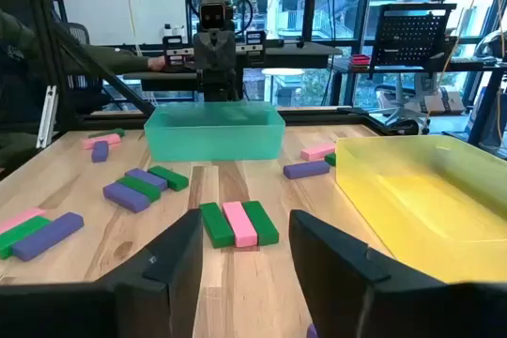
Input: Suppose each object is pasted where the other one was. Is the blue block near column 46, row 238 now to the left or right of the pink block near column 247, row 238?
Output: right
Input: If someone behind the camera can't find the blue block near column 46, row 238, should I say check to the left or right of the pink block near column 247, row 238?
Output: left
